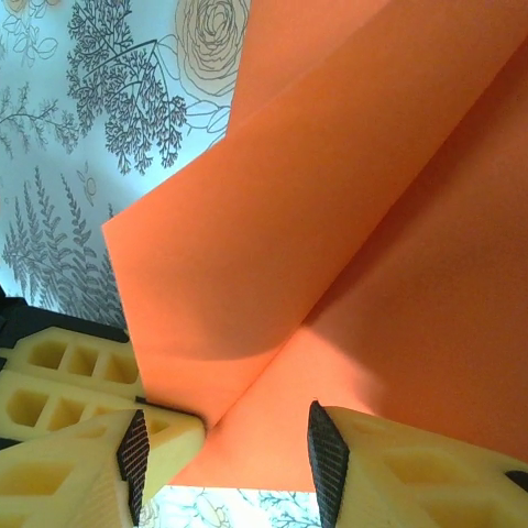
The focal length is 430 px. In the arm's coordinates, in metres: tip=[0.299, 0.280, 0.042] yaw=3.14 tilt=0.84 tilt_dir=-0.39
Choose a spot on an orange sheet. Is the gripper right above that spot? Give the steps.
Orange sheet: at (222, 275)
Going straight down, the gripper lands at: (308, 384)
Error right in the picture ≈ -0.004 m
Error up in the picture ≈ 0.033 m
Picture right, in the arm's axes = (cos(yaw), sin(yaw)) = (cos(3.14), sin(3.14)) = (-1.000, 0.002)
Picture up, in the arm's axes = (-sin(yaw), cos(yaw)) = (-0.002, -1.000)
Move = error right * picture right + error up * picture up = -0.004 * (-1.000, 0.002) + 0.033 * (-0.002, -1.000) = (0.004, -0.033) m
New position = tip + move = (0.299, 0.280) + (0.004, -0.033) = (0.303, 0.247) m
Length of the move = sqrt(0.004^2 + (-0.033)^2) = 0.033 m
Lined up (within 0.02 m)? 0.033 >= 0.02, so no
